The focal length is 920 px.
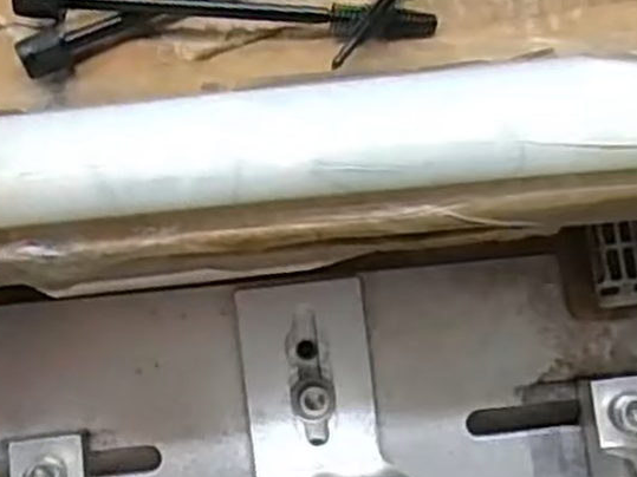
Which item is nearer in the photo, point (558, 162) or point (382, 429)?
point (558, 162)

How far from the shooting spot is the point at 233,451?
10.76 inches

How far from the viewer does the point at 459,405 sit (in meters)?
0.28

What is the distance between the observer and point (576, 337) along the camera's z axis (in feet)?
0.94

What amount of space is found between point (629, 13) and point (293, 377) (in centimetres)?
13.5

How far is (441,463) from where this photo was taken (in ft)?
0.91

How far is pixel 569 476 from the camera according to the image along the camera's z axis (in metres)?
0.28

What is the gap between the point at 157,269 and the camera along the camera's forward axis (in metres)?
0.21

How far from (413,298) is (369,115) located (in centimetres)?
9.3

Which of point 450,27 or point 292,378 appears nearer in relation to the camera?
point 450,27

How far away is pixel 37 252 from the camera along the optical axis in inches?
7.95

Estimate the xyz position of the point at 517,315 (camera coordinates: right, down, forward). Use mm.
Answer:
(61, 24, 286)

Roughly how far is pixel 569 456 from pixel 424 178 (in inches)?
4.95

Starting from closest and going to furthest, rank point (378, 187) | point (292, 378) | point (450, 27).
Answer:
point (378, 187), point (450, 27), point (292, 378)

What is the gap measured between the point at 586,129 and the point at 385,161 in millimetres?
44

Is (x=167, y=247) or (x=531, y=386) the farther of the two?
(x=531, y=386)

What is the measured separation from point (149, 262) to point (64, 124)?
36 millimetres

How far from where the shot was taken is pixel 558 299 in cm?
28.8

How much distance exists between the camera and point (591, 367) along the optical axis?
0.29 meters

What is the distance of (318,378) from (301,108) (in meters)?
0.10

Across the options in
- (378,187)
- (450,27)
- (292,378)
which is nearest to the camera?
(378,187)

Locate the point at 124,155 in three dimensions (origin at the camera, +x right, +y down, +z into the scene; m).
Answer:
(-0.041, -0.018, 0.195)

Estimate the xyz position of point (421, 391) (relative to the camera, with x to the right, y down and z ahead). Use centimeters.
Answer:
(3.1, 4.6, 28.0)
